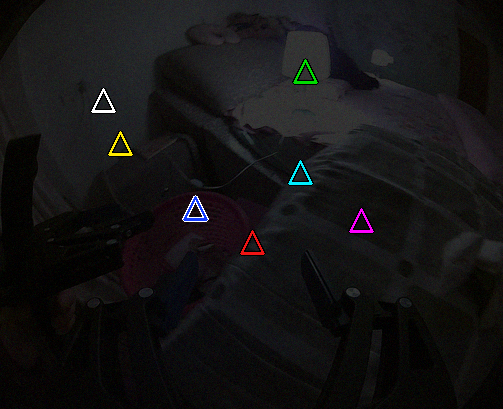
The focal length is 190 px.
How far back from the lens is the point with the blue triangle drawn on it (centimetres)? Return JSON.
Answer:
{"answer_cm": 33.4}
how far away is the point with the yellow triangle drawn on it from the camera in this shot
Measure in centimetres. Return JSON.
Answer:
{"answer_cm": 86.3}
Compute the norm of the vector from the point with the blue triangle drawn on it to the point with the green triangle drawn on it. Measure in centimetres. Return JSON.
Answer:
{"answer_cm": 58.4}
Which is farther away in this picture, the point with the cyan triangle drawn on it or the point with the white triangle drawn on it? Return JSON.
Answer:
{"answer": "point with the white triangle drawn on it"}
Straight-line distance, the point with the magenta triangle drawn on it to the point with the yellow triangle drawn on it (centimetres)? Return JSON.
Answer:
{"answer_cm": 114.1}
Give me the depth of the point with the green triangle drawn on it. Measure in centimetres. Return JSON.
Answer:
{"answer_cm": 52.7}
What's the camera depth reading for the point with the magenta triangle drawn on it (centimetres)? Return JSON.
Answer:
{"answer_cm": 16.0}
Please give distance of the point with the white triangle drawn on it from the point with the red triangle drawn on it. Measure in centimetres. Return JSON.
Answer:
{"answer_cm": 108.1}
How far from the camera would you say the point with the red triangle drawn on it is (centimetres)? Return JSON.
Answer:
{"answer_cm": 17.3}
